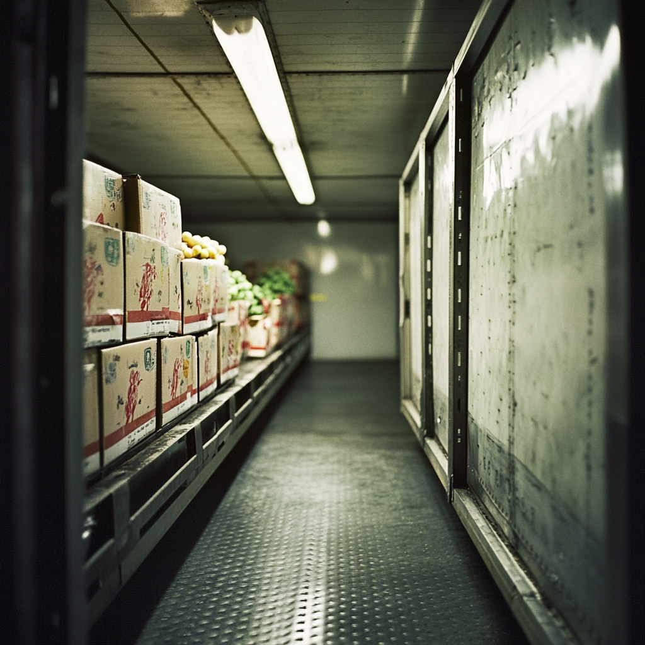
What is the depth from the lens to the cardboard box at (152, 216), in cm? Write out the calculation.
Opposite edges: (123, 177), (180, 249)
True size parallel to the image plane ≈ 41.4 cm
Size in pixels = sqrt((180 - 123)^2 + (249 - 177)^2) = 92 px
Focal length ≈ 480 px
Depth = focal length * true size / size in pixels = 480 * 41.4 / 92 = 216.0 cm
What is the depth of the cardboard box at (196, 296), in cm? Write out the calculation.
Opposite edges: (195, 258), (195, 332)
True size parallel to the image plane ≈ 39.8 cm
Size in pixels = 332 - 258 = 74 px
Depth = focal length * true size / size in pixels = 480 * 39.8 / 74 = 258.2 cm
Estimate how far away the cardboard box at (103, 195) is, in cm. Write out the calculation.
Opposite edges: (84, 159), (124, 230)
True size parallel to the image plane ≈ 31.7 cm
Size in pixels = sqrt((124 - 84)^2 + (230 - 159)^2) = 81 px
Depth = focal length * true size / size in pixels = 480 * 31.7 / 81 = 187.9 cm
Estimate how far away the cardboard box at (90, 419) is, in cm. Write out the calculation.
Opposite edges: (91, 348), (90, 474)
True size parallel to the image plane ≈ 39.1 cm
Size in pixels = sqrt((91 - 90)^2 + (474 - 348)^2) = 126 px
Depth = focal length * true size / size in pixels = 480 * 39.1 / 126 = 149.0 cm
